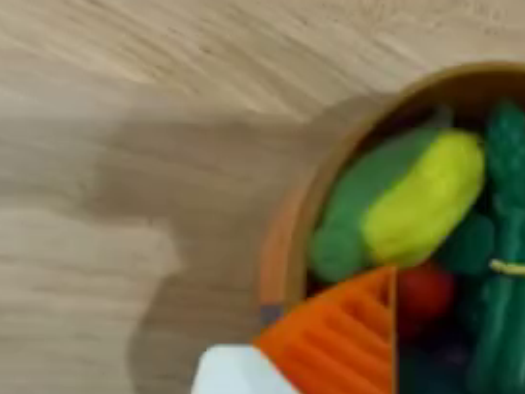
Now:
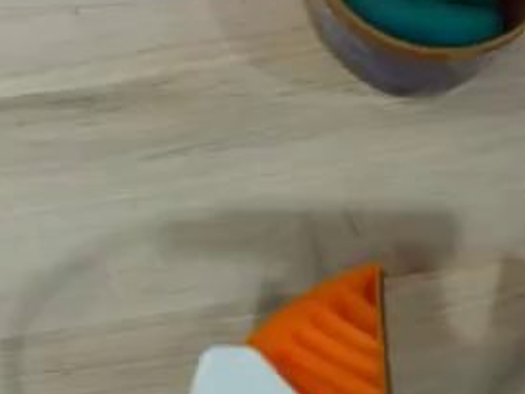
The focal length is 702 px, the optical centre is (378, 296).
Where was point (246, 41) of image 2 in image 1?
[142, 278]
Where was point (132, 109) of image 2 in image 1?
out of view
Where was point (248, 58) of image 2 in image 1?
[135, 307]
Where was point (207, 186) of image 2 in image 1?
out of view
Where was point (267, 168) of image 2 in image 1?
out of view
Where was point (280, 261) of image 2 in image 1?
out of view
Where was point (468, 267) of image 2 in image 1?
out of view
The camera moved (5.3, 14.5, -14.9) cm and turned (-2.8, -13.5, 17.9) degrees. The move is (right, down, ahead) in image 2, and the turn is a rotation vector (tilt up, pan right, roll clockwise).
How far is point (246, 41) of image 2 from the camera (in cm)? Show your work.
Match in image 1: (142, 278)
Lens distortion: small
With the camera's turn undone = (142, 278) rotated by (2.8, 13.5, -17.9) degrees = (313, 291)
Parallax in y = 291 - 41 = 250 px
Pixels from centre = 291 - 296 = -5 px
Depth = (focal length * move down - pixels from centre * move ahead) / parallax = (702 * 14.5 - (-5) * (-14.9)) / 250 = (10179 - 74.5) / 250 = 10104.5 / 250 = 40.4 cm
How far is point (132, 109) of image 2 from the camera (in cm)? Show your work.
Match in image 1: out of view, so can't triangulate
Depth by eye ≈ 39.2 cm
